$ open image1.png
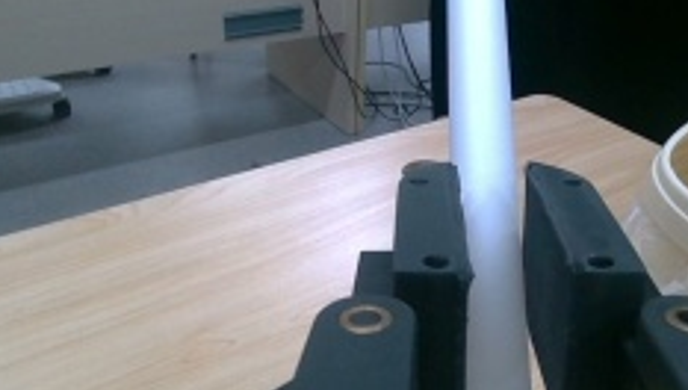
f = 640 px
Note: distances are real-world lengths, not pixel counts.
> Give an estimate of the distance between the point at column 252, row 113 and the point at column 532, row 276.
1953 millimetres
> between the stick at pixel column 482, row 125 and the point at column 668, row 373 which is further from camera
the stick at pixel column 482, row 125
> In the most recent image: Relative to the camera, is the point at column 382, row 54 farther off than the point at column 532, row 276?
yep
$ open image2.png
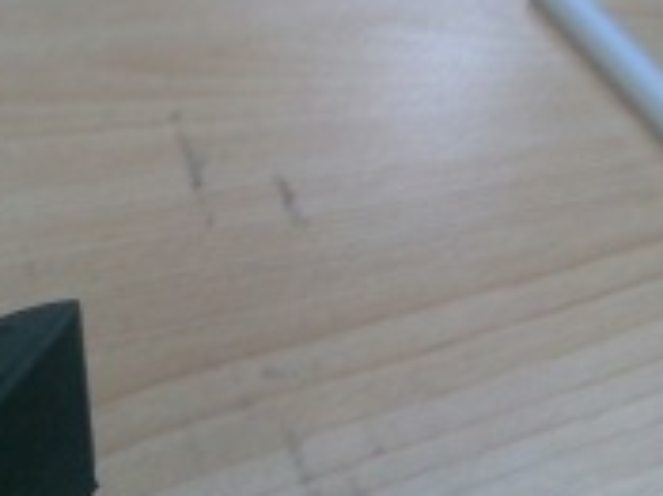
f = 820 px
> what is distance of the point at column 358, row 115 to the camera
231 millimetres
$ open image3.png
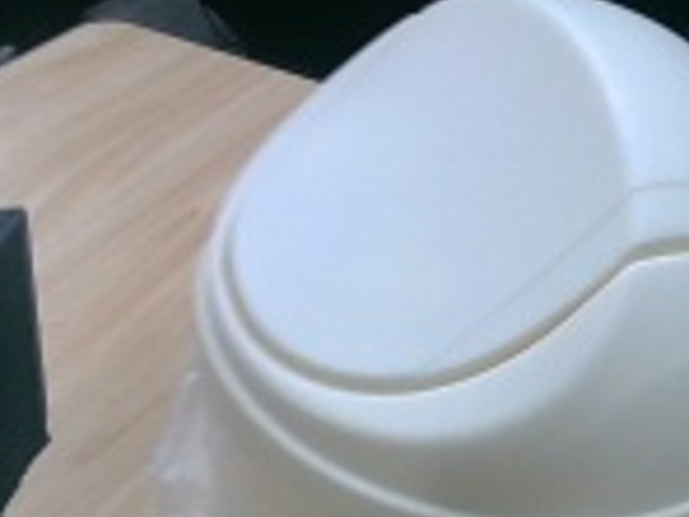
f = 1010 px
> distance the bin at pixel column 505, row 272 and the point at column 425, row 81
50 millimetres
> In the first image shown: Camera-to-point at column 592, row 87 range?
1457 millimetres
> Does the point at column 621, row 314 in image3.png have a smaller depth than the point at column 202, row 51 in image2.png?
yep
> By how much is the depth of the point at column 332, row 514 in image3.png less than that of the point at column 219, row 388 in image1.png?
182 millimetres
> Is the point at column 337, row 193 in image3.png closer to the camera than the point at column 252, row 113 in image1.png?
yep
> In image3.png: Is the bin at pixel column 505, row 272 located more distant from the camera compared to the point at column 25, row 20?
nope
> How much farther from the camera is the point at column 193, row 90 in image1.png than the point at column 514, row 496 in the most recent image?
1959 millimetres
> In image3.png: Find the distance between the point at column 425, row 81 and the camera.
207 millimetres
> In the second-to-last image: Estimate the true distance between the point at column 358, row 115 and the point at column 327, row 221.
42 millimetres
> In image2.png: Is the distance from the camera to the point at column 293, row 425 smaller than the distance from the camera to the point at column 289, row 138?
yep
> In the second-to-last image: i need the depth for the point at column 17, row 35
235 millimetres
